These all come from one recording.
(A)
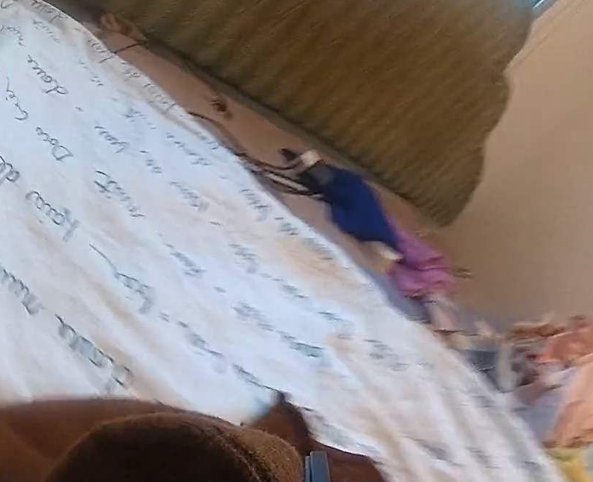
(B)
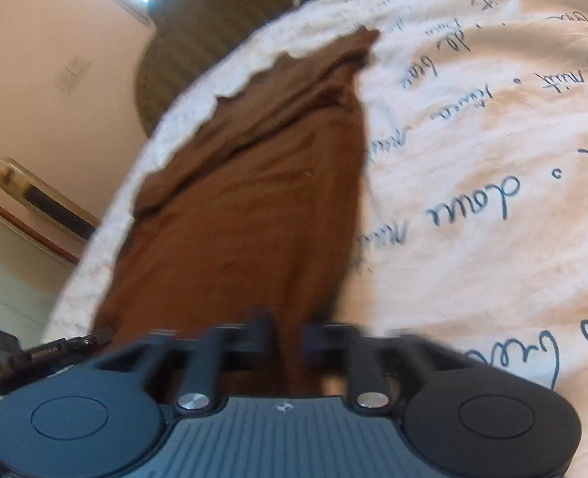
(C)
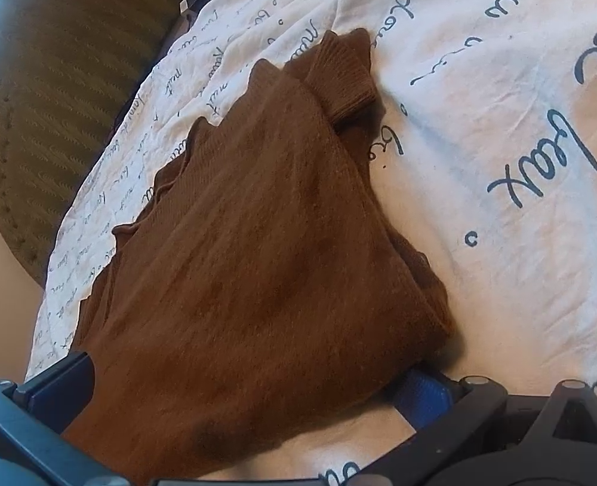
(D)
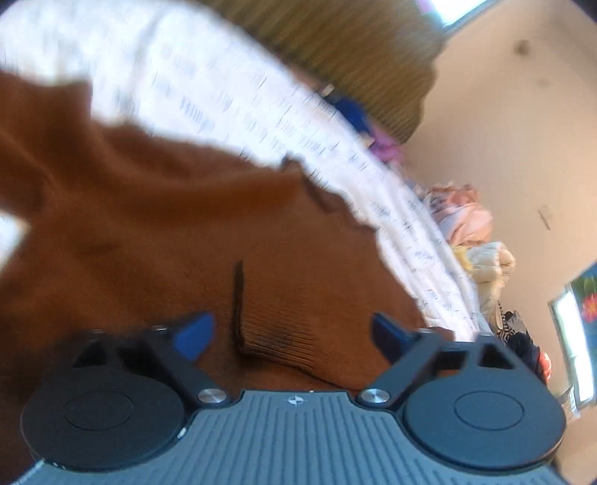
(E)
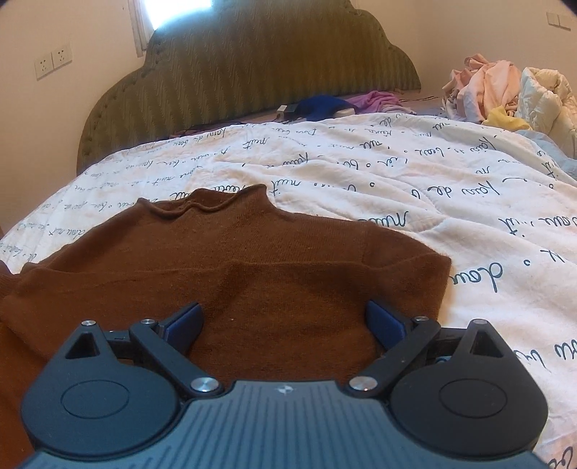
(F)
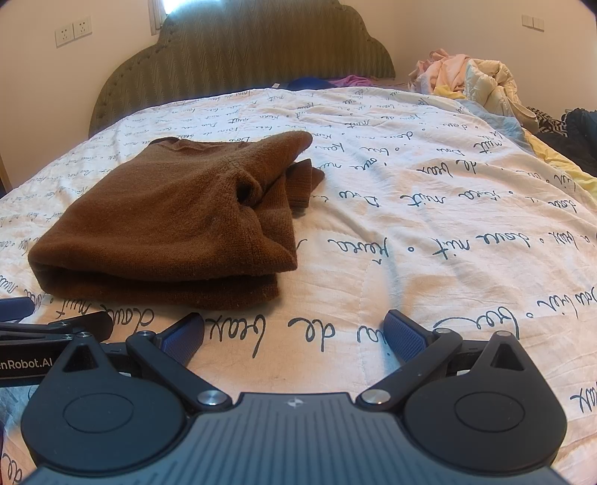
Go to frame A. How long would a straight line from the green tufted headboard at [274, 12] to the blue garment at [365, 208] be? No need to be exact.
About 48 centimeters

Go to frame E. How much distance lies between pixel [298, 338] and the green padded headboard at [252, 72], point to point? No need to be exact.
About 122 centimeters

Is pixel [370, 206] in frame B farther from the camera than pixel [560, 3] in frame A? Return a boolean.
False

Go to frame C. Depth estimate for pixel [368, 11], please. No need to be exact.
About 22 centimeters

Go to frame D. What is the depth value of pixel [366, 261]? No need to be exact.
About 31 centimeters

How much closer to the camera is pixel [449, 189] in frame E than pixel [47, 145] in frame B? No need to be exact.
76 centimeters

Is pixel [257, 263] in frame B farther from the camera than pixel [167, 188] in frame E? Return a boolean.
False

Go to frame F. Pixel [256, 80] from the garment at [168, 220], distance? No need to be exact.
About 143 centimeters

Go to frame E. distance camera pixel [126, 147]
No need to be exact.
About 87 centimeters

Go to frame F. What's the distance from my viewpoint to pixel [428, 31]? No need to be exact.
About 149 centimeters

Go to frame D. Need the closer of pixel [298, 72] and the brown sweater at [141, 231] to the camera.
The brown sweater at [141, 231]

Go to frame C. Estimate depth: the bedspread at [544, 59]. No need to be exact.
About 11 centimeters

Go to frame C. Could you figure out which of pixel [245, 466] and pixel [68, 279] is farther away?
Pixel [68, 279]

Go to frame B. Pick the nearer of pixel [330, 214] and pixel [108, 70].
Pixel [330, 214]

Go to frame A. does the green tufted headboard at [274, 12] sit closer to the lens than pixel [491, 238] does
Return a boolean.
True

